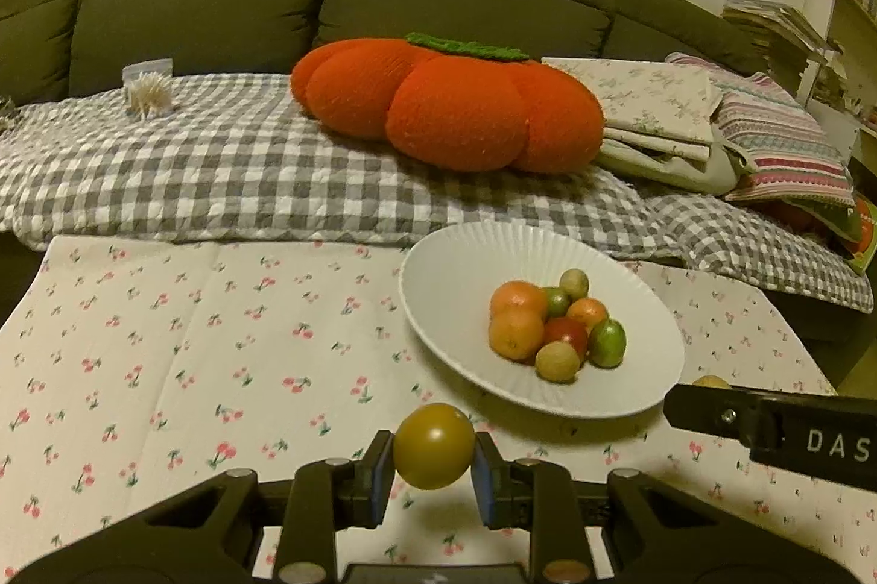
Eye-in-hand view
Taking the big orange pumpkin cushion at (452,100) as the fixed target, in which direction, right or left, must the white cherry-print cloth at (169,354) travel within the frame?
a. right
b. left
a
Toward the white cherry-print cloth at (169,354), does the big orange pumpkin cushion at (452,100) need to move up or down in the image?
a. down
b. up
a
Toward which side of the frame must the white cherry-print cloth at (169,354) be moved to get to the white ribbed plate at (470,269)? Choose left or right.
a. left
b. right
b
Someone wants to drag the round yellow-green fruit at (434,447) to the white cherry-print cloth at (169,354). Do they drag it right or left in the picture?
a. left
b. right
a
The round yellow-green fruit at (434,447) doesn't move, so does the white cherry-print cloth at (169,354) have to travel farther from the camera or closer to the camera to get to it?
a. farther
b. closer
b
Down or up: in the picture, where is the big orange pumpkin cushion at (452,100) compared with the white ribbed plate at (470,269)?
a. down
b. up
b
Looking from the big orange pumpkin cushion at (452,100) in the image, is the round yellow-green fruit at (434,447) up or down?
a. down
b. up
a
